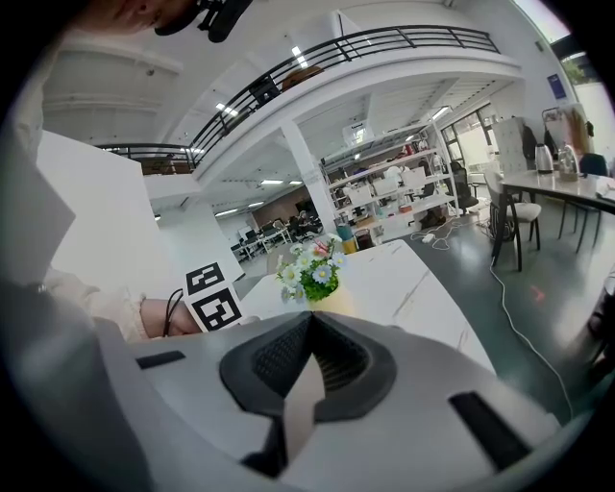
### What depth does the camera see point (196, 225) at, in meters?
3.568

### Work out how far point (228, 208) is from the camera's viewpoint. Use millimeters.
4961

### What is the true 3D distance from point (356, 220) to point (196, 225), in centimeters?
431.1

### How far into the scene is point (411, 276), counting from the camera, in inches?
12.7

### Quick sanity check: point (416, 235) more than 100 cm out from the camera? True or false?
true

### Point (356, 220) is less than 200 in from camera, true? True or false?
true

